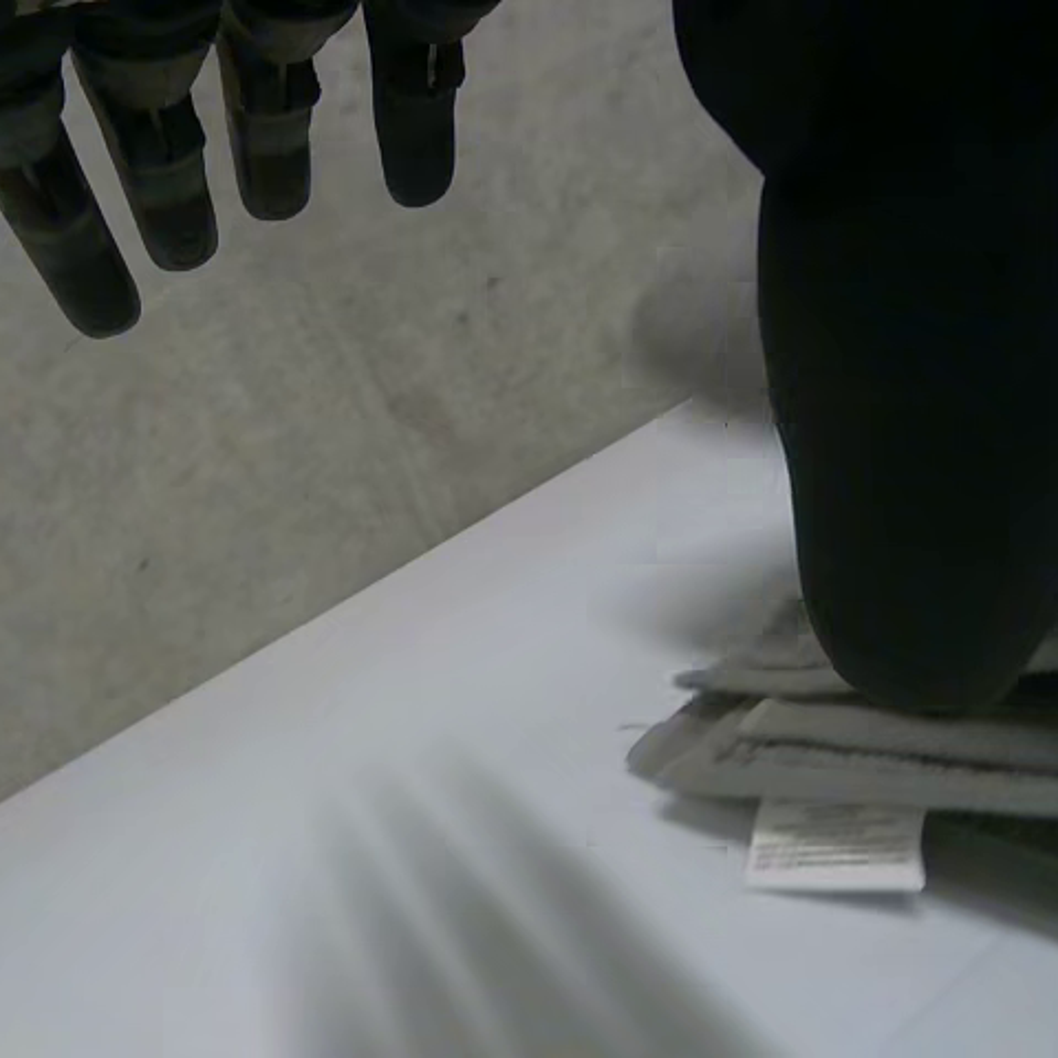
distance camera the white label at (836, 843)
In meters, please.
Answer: I'd say 0.212 m.
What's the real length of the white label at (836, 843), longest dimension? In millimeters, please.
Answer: Approximately 43 mm.
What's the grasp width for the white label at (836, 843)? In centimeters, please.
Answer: 2.2 cm wide.
